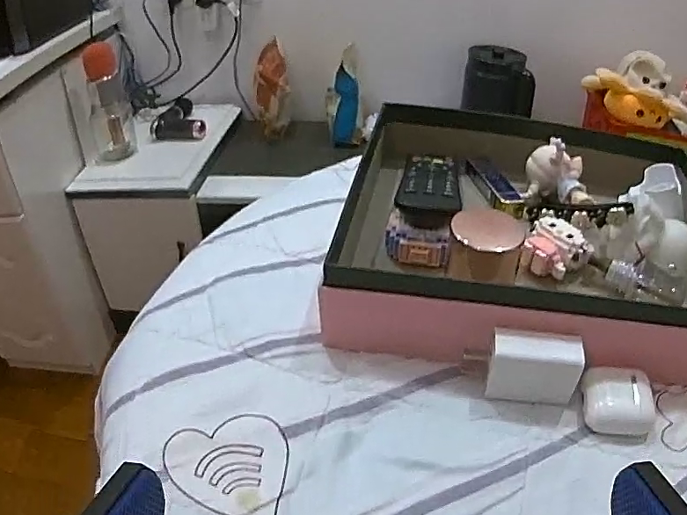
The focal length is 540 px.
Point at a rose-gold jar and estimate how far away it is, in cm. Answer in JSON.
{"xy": [486, 245], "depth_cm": 30.7}
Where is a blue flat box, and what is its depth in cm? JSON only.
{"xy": [491, 182], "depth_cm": 43.0}
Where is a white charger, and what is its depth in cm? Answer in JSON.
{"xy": [533, 364], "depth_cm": 27.6}
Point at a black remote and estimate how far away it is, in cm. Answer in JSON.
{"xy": [429, 179], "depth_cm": 39.3}
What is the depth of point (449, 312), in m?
0.29
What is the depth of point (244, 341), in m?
0.32
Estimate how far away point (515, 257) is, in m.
0.31
